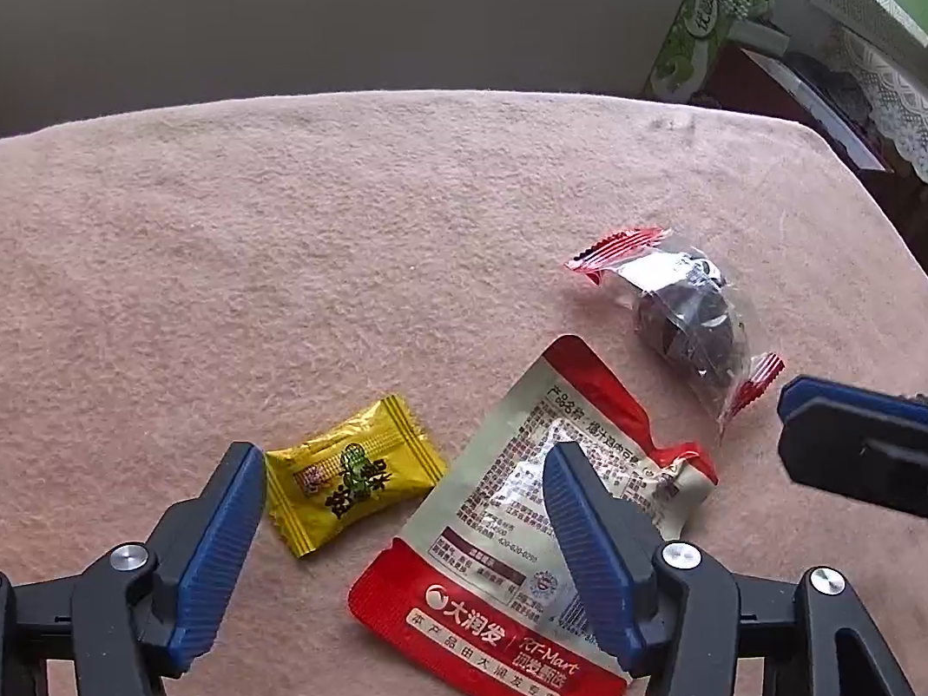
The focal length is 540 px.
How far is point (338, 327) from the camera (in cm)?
16.3
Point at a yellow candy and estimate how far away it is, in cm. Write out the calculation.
Position in the image: (378, 457)
Edges: (328, 431), (370, 514)
Size in the image = √((370 − 328)² + (514 − 431)²) = 93 px
True size ≈ 2.4 cm
Distance = focal length × true size ÷ size in the image = 540 × 2.4 ÷ 93 = 13.9 cm
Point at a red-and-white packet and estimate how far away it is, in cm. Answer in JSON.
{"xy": [470, 591], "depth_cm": 12.1}
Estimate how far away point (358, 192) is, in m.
0.20
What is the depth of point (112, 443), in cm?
12.7
